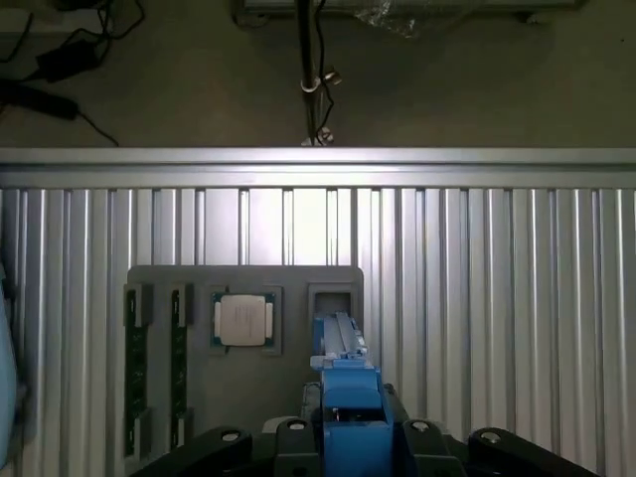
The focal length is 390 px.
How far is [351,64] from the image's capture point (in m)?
1.189

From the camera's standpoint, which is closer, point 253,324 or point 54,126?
point 253,324

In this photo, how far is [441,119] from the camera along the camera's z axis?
1.184 meters

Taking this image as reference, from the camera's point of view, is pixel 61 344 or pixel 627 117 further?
pixel 627 117

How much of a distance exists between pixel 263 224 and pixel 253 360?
119 mm

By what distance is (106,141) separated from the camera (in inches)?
46.65

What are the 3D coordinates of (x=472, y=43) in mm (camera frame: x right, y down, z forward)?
(483, -622, 1205)

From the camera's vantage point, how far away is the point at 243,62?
1.201m

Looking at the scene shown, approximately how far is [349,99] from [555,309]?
0.975 meters

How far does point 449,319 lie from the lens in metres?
0.348

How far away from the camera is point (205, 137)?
1185 mm

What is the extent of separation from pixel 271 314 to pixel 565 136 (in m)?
1.244

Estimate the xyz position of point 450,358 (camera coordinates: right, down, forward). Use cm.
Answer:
(11.8, 10.2, 34.6)

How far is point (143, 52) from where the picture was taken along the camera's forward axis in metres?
1.202

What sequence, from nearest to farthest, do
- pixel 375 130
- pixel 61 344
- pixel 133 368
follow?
pixel 133 368 < pixel 61 344 < pixel 375 130

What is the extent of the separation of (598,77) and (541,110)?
0.718 feet

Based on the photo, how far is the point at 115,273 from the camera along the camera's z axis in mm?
347

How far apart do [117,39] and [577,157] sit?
133.1 cm

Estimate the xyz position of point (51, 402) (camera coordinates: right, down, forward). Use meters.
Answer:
(-0.235, 0.141, 0.342)

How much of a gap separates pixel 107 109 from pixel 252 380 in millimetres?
1164

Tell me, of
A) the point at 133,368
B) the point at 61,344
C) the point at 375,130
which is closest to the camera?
the point at 133,368

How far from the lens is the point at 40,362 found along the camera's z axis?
343 mm

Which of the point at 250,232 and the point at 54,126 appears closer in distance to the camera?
the point at 250,232
